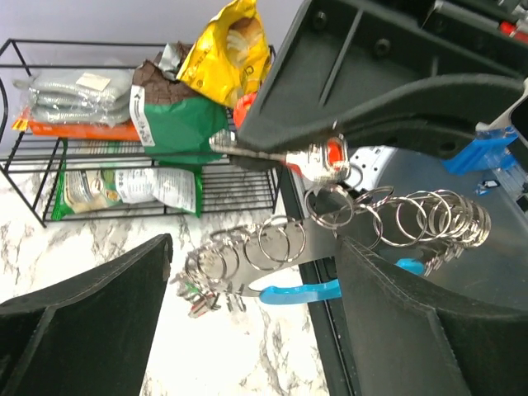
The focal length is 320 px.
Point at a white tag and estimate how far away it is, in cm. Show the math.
Pixel: (94, 82)
Opposite edges: (79, 77), (107, 85)
Apparent size = √((107 - 79)² + (85 - 77)²) = 29 px
Actual size ≈ 4.5 cm
Distance = focal length × actual size / apparent size = 320 × 4.5 / 29 = 49.7 cm
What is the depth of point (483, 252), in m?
0.65
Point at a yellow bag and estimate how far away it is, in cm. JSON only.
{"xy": [226, 66], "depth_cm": 44.0}
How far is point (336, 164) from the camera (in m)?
0.12
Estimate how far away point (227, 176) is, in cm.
69.6
